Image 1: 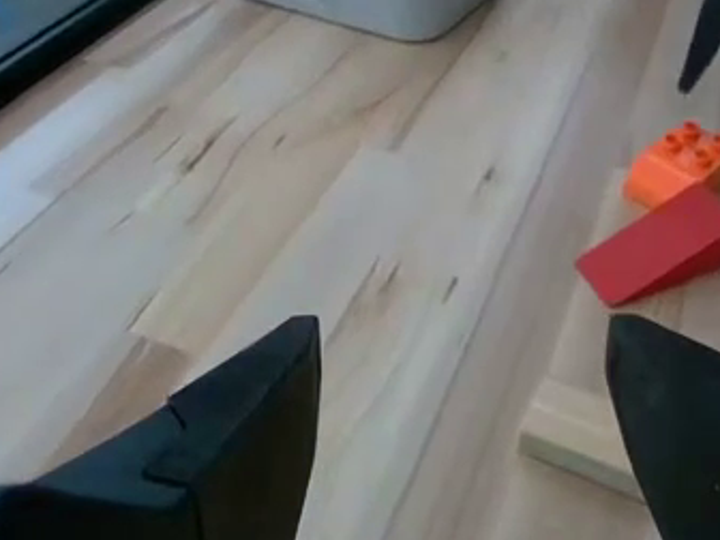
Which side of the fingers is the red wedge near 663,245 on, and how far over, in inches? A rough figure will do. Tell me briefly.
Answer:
4 inches to the right, roughly.
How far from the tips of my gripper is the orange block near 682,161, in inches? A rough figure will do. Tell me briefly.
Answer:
Around 10 inches, I'd say.
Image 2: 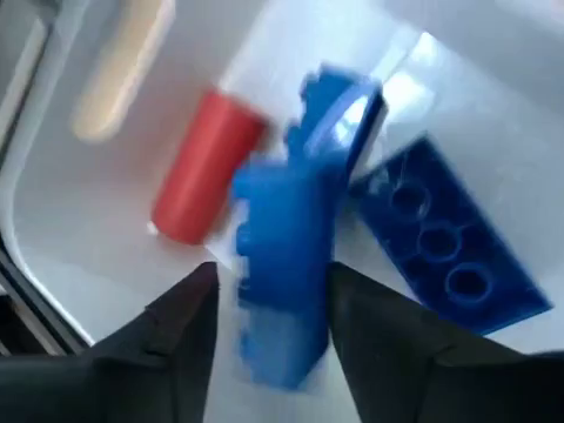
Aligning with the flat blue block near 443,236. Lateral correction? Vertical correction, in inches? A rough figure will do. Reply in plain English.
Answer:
Needs 2 inches to the right and 0 inches up to point at the flat blue block near 443,236.
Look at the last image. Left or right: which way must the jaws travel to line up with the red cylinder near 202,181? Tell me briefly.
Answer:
My answer: left.
